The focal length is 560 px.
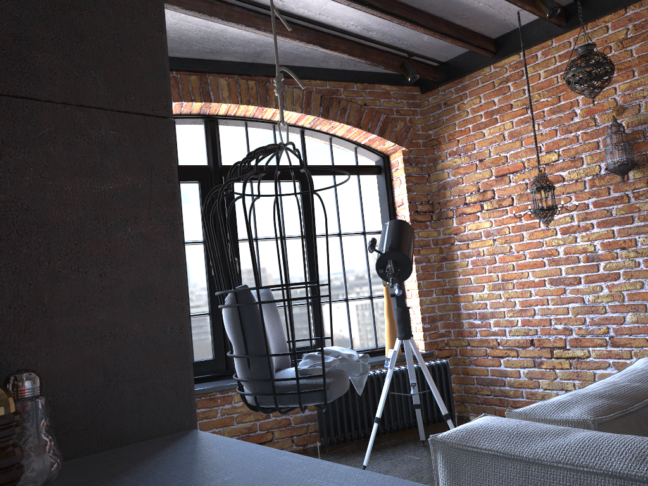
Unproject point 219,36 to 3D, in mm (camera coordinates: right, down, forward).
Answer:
(-662, -1337, 3570)

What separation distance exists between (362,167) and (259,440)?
225 centimetres

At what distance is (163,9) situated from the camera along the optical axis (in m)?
0.94

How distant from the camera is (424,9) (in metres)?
3.48

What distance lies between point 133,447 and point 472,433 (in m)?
0.87

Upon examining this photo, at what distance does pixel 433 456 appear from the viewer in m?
1.40

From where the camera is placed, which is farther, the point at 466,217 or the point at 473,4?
the point at 466,217

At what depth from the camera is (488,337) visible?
13.6 feet

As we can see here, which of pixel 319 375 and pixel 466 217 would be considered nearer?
pixel 319 375

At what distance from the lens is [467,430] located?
1.39 metres

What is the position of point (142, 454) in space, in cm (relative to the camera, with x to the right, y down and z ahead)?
(-24, 28, 75)

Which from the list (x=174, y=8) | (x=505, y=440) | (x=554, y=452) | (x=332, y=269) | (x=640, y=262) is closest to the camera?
(x=554, y=452)

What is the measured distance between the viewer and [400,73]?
4494 millimetres

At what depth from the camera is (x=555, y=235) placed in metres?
3.75

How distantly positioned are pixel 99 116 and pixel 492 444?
1.09m

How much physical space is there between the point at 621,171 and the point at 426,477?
2095 millimetres

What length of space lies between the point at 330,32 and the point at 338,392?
2422mm

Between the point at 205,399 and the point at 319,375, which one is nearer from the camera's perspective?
the point at 319,375

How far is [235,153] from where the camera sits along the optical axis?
42.3 meters

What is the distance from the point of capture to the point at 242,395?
245 cm

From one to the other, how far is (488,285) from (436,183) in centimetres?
92

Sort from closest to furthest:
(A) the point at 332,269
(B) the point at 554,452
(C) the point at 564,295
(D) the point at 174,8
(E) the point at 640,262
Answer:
(B) the point at 554,452 < (D) the point at 174,8 < (E) the point at 640,262 < (C) the point at 564,295 < (A) the point at 332,269

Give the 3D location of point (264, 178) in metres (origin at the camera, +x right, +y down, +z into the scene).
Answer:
(-0.45, -0.51, 4.25)
